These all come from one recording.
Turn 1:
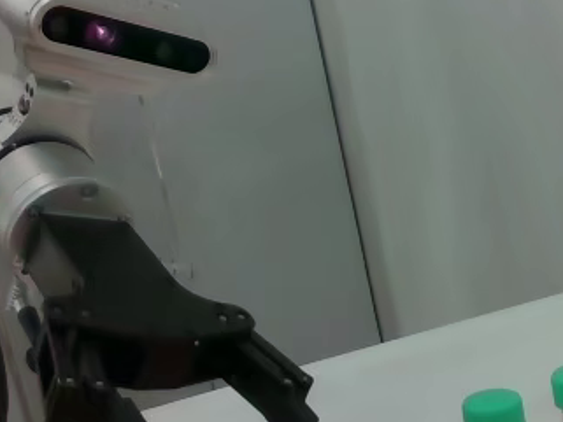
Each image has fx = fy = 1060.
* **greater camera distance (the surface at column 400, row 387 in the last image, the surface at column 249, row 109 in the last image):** surface at column 249, row 109 in the last image
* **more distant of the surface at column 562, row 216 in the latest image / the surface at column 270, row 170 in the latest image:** surface at column 270, row 170 in the latest image
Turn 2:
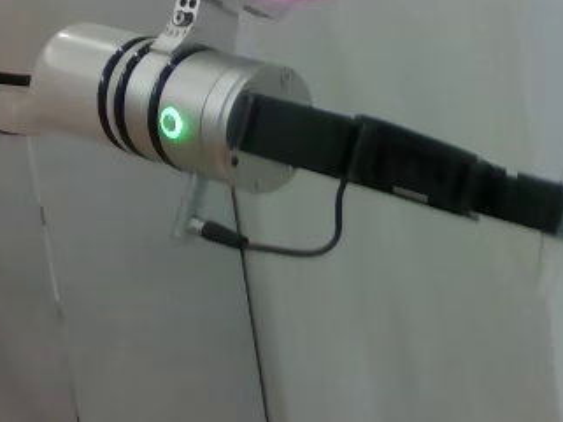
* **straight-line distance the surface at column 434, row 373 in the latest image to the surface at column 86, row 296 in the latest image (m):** 0.70
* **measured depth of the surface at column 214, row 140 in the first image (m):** 1.85
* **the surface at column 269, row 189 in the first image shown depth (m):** 1.88
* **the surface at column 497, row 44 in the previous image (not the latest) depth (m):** 1.34
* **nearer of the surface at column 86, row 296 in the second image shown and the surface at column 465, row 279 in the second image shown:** surface at column 465, row 279 in the second image shown
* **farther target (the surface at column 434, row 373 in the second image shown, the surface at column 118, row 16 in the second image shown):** surface at column 118, row 16 in the second image shown
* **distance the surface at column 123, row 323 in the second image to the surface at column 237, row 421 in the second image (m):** 0.28
